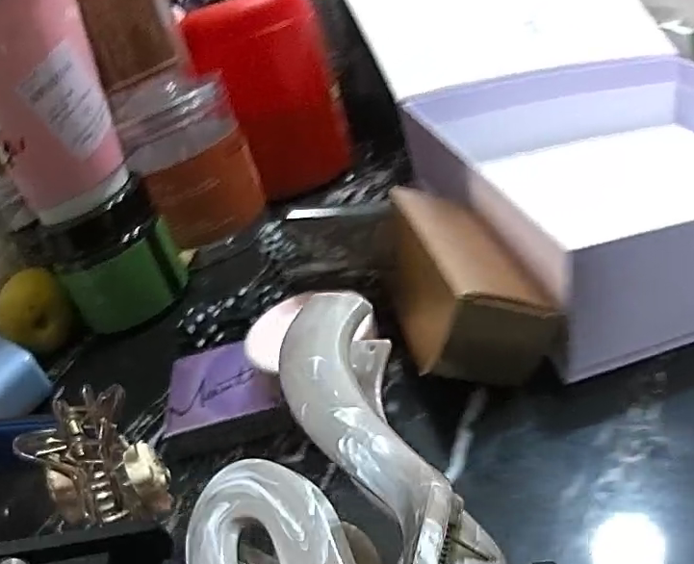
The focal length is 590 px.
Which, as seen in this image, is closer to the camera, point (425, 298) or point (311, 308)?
point (311, 308)

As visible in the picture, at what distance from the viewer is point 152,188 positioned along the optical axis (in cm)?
35.2

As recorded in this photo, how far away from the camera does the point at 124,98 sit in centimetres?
34.9

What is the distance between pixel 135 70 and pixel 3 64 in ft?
0.348

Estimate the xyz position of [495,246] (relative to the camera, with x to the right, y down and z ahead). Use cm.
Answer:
(6.3, -1.6, 24.8)

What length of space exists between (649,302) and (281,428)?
155mm

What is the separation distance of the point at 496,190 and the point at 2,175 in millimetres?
318

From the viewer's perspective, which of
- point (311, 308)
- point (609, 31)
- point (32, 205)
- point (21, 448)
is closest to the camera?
point (311, 308)

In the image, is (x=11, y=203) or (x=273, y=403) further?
(x=11, y=203)

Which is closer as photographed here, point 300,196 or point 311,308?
point 311,308

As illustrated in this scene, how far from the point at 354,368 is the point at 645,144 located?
35.0cm

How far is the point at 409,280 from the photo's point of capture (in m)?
0.242

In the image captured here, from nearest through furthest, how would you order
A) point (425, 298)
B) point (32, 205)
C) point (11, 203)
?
point (425, 298) < point (32, 205) < point (11, 203)

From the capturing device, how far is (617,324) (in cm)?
20.8

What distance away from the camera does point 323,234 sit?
0.247m

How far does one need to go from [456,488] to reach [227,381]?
110mm

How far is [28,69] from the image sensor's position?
25.8 cm

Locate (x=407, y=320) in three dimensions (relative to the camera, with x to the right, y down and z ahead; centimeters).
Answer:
(2.4, 1.5, 23.8)

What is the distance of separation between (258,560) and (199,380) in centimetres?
15.8

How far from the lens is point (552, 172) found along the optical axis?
37.0 cm

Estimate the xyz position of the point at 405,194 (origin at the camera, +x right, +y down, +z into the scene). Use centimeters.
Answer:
(2.7, -4.2, 27.9)

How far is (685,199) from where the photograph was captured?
311 mm

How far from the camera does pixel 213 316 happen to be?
292 mm
